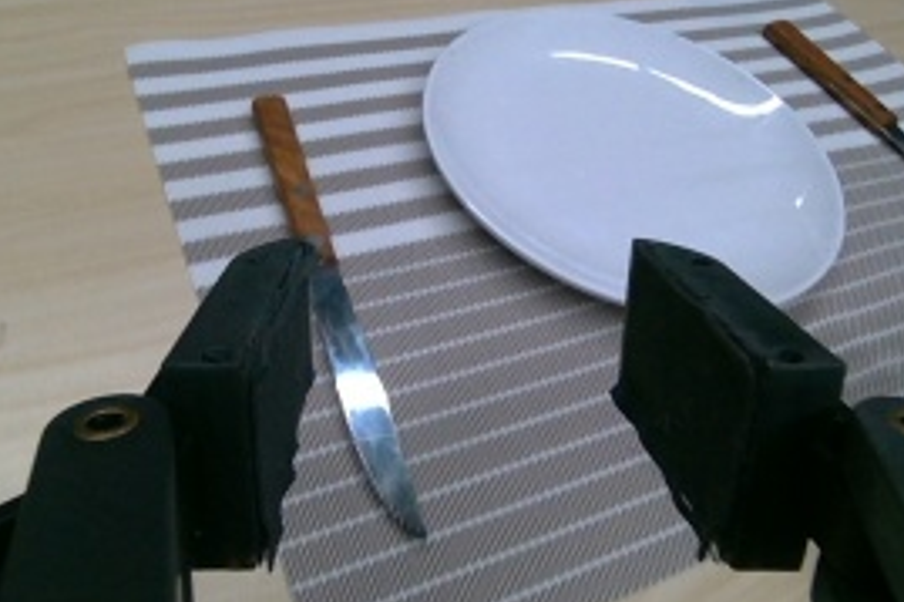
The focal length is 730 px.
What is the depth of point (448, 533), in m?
0.233
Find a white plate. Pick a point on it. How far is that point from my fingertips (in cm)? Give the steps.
Where the fingertips would meet: at (472, 311), depth ≈ 11.4 cm
White plate: at (609, 139), depth ≈ 36.0 cm
Ahead = object depth - fingertip depth = 36.0 - 11.4 = 24.6 cm
Right of the fingertips ≈ 8.9 cm
Down from the fingertips ≈ -6.8 cm
Distance = sqrt(ahead^2 + right^2 + down^2) = sqrt(24.6^2 + 8.9^2 + (-6.8)^2) = 27.0 cm
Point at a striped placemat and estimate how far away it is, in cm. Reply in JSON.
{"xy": [559, 533], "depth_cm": 23.9}
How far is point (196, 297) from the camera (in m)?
0.272
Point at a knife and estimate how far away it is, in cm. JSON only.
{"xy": [344, 337], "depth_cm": 26.6}
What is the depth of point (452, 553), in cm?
22.9
